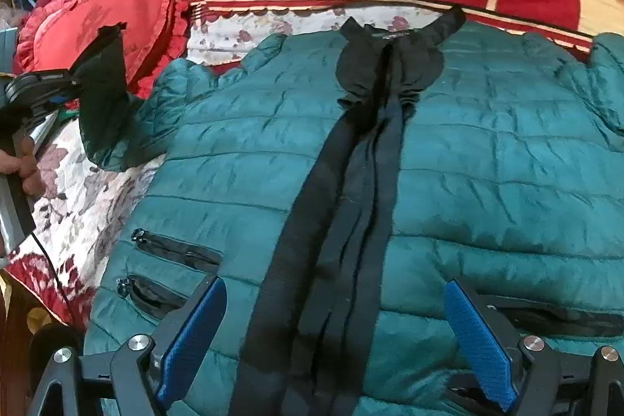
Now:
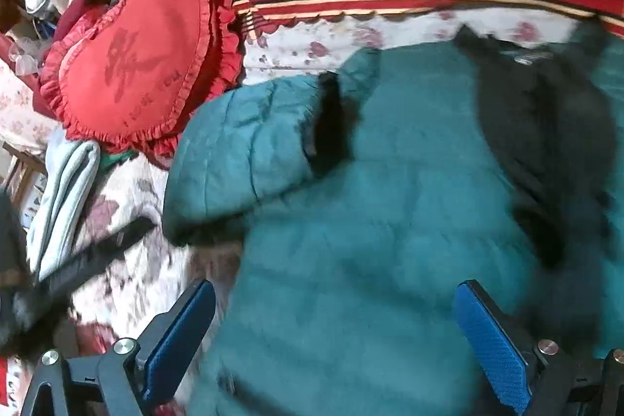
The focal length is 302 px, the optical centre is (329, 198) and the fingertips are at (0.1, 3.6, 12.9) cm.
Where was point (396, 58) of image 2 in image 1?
[296, 40]
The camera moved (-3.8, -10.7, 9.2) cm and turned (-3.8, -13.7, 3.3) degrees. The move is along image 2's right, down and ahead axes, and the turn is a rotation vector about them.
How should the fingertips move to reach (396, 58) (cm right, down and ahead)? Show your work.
Match in image 1: (296, 40)
Lens distortion: too large to triangulate
Estimated depth ≈ 28.6 cm
Right of the camera ≈ 7.0 cm
Down from the camera ≈ -14.6 cm
Offset = (right, down, depth) - fingertips = (7.0, -14.6, 28.6) - (0.1, 3.6, 12.9) = (6.9, -18.2, 15.7) cm
Would closing now pinch that exact spot? no
